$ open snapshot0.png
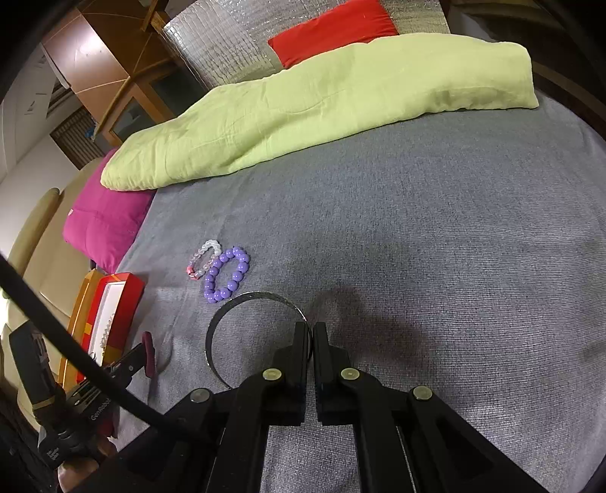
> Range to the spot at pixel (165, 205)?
Roughly 433 mm.
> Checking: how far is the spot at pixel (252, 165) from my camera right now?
Roughly 332 mm.
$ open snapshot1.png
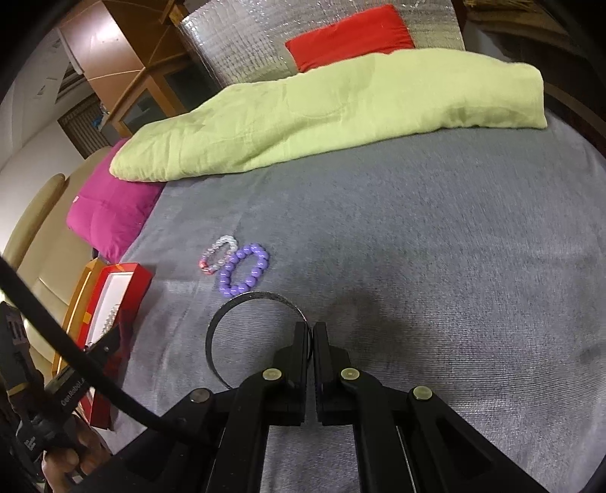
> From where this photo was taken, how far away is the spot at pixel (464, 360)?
Roughly 102 mm.
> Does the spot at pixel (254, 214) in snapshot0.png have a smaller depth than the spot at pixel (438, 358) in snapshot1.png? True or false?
False.
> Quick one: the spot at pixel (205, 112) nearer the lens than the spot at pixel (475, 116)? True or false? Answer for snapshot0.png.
False.
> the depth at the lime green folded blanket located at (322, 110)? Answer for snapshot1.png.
Roughly 274 mm.
